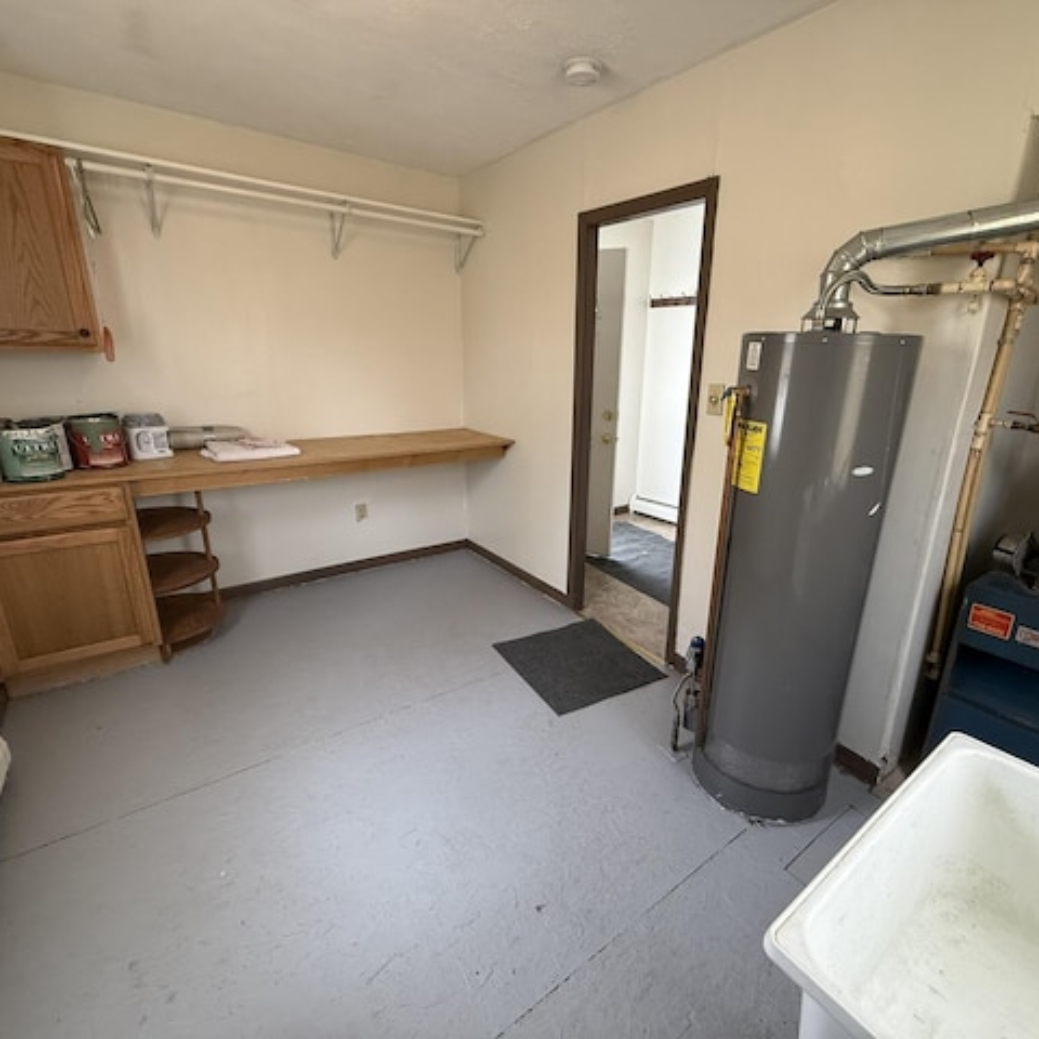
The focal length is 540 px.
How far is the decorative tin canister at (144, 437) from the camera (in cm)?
249.8
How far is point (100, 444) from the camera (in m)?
2.293
